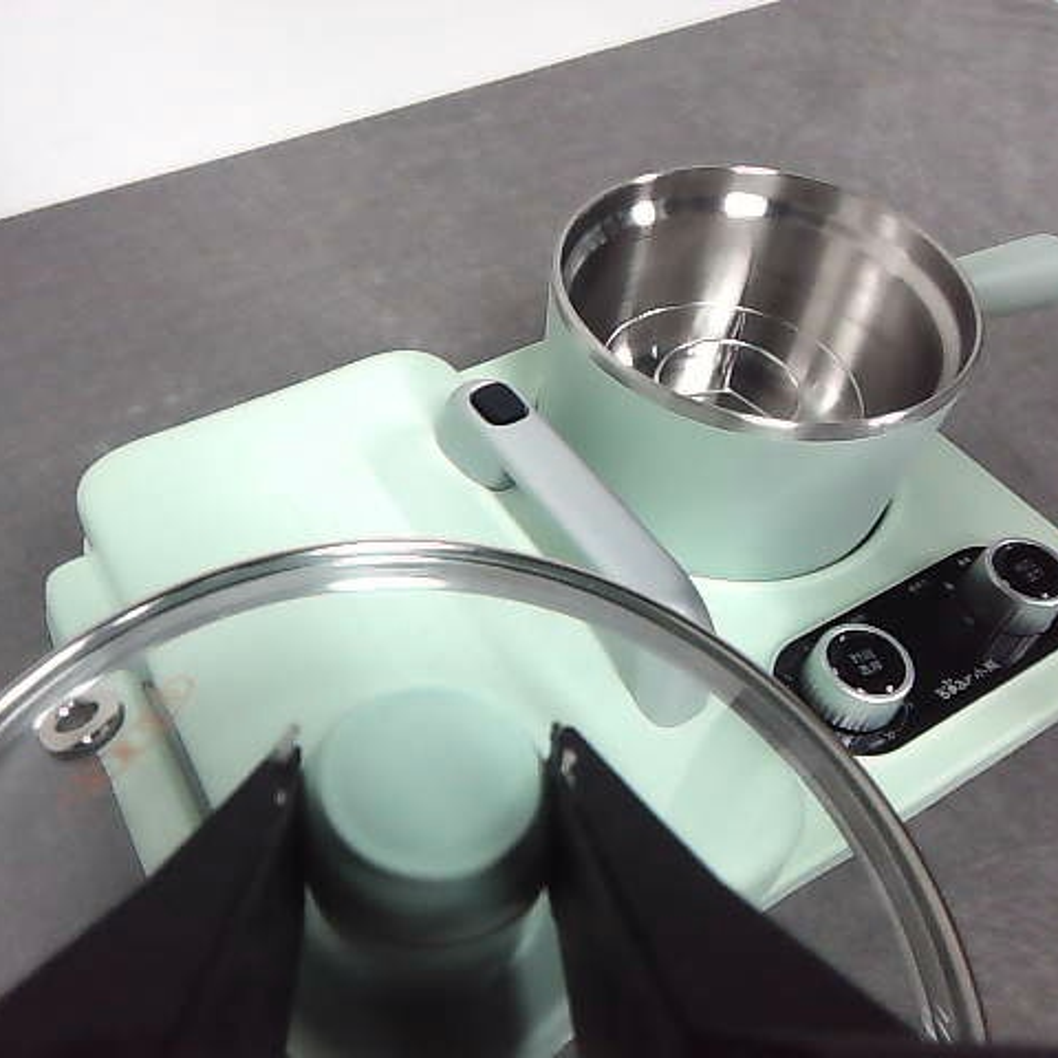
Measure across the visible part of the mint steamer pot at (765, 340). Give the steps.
Physical size ≈ 17.0 cm
Opposite edges: (741, 577), (834, 187)
Apparent size = √((834 − 741)² + (577 − 187)²) = 401 px
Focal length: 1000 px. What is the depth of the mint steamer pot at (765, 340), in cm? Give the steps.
Depth = focal length × physical size ÷ apparent size = 1000 × 17.0 ÷ 401 = 42.4 cm
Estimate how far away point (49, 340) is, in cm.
56.2
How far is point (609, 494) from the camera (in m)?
0.329
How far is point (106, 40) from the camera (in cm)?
59.7
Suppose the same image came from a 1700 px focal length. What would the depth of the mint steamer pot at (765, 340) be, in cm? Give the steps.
Depth = focal length × physical size ÷ apparent size = 1700 × 17.0 ÷ 401 = 72.1 cm
